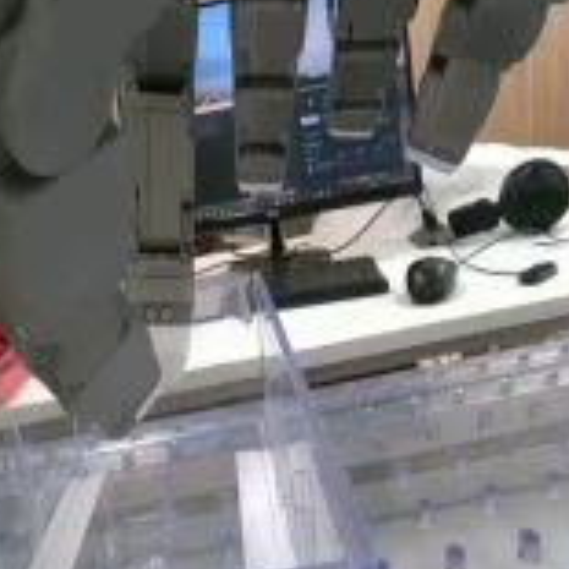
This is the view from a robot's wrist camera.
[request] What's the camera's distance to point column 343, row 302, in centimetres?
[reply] About 71.2cm
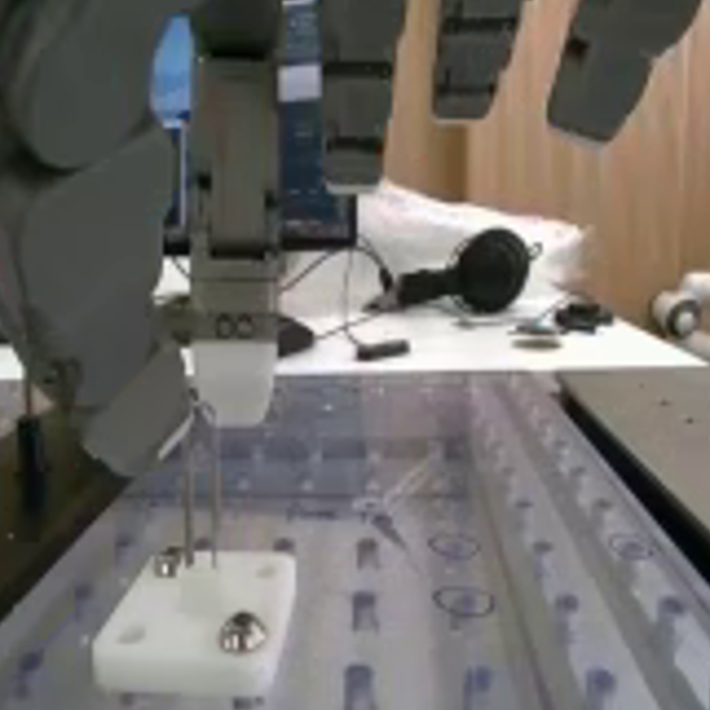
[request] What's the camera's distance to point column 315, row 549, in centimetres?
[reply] About 17.8cm
